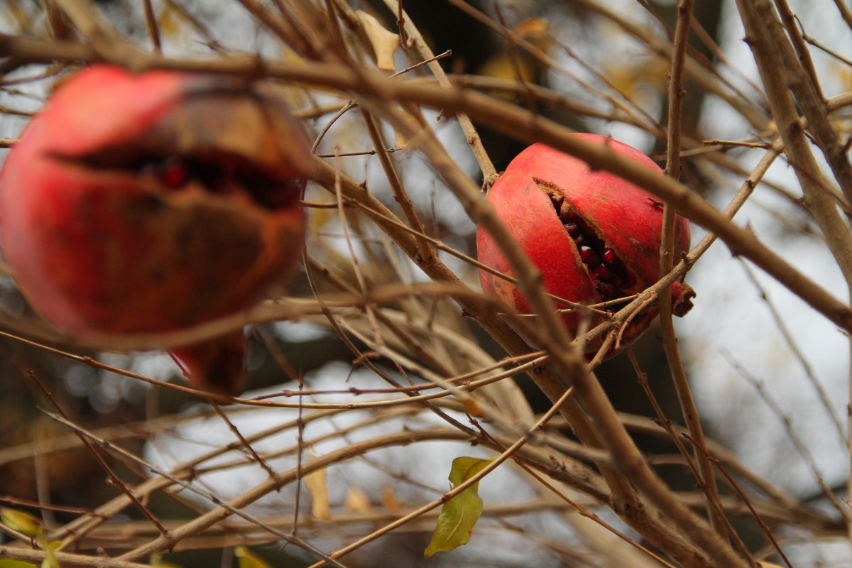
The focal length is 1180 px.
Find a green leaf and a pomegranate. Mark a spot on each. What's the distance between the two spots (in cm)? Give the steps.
Green leaf: pixel (459, 508), depth ~ 43.5 cm
Pomegranate: pixel (582, 234), depth ~ 43.8 cm
Gap in the image plane ~ 11.1 cm
Depth gap = 43.8 - 43.5 = 0.3 cm
Total distance = sqrt(gap in the image plane**2 + depth gap**2) = sqrt(11.1**2 + 0.3**2) = 11.1 cm
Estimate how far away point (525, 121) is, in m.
0.29
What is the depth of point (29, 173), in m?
0.29
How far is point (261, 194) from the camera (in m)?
0.30
